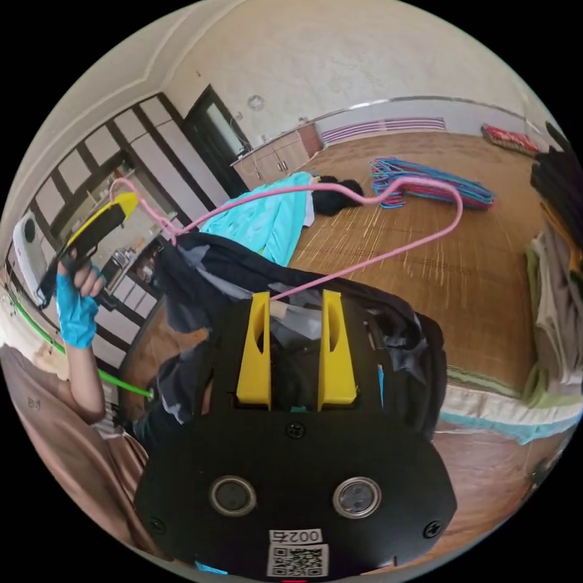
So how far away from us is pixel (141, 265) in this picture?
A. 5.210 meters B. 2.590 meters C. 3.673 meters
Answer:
B
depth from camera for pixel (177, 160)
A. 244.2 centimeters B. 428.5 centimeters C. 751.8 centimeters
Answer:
A
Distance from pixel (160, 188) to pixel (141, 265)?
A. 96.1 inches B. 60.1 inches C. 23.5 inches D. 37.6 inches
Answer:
B
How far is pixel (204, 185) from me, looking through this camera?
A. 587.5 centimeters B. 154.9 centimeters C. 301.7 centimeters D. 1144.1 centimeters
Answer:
C
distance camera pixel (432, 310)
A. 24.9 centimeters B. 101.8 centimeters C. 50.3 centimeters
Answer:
A
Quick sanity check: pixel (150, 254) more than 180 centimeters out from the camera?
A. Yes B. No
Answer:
A
